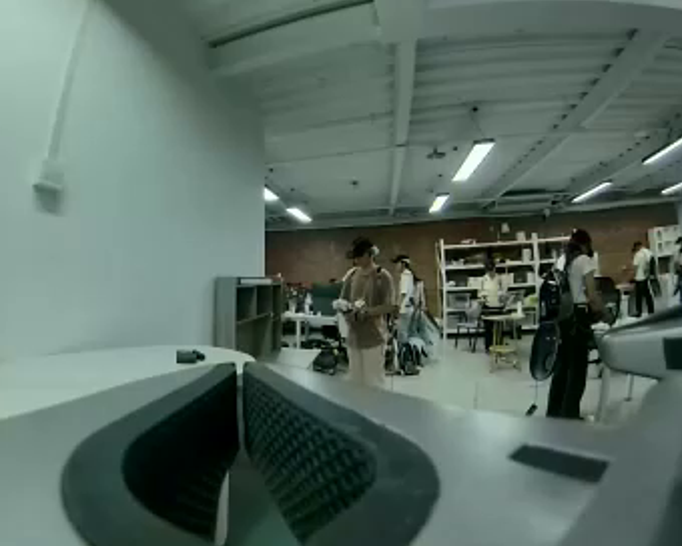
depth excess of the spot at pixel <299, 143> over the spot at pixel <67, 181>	2.70 m
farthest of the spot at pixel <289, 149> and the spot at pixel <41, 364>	the spot at pixel <289, 149>
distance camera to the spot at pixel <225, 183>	1.87 m
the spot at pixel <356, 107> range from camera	2.75 m
